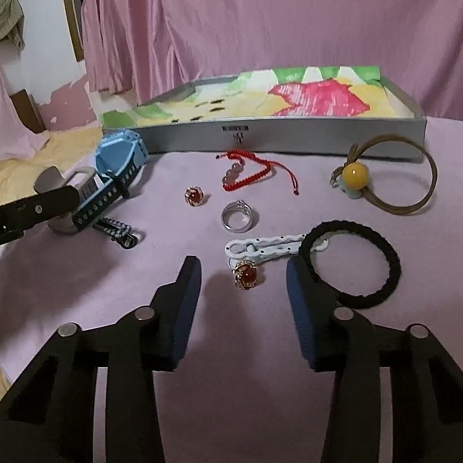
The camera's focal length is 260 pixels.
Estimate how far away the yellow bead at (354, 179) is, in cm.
16.7
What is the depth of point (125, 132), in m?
0.238
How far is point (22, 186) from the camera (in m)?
1.007
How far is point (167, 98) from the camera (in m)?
0.416
